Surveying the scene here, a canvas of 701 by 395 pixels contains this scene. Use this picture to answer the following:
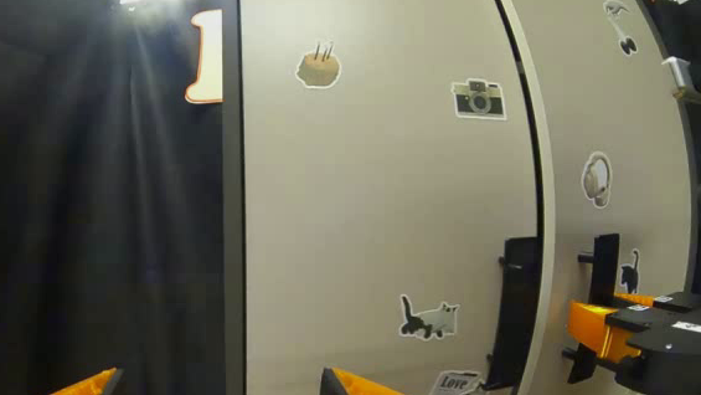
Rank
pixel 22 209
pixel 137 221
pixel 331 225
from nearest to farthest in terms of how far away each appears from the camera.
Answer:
pixel 331 225 → pixel 22 209 → pixel 137 221

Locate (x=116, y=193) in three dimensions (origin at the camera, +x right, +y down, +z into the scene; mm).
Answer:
(-587, -13, 875)

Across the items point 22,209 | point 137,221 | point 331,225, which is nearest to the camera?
point 331,225

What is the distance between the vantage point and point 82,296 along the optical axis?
0.712m

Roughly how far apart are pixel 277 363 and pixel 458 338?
15.7cm

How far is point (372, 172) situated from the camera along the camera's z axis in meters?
0.318

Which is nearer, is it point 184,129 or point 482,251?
point 482,251

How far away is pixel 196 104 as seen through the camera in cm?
100.2

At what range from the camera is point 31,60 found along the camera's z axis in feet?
1.727

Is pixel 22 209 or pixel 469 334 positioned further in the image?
pixel 22 209

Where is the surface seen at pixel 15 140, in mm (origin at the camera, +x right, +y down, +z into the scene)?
(-572, -119, 503)

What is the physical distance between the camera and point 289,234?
1.018 ft

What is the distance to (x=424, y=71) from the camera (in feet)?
1.071

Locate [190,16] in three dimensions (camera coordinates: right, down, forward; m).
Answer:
(-0.444, -0.632, 1.019)

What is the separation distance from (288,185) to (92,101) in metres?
0.759

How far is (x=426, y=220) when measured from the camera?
32.0 cm

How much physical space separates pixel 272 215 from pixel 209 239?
751 mm

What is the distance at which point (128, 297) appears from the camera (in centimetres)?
89.2

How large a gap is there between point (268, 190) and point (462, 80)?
0.201 m

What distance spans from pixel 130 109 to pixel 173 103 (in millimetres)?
123

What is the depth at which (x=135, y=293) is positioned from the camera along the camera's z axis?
0.918 metres

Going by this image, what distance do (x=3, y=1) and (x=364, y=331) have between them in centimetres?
80.0

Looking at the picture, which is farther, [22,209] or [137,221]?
[137,221]
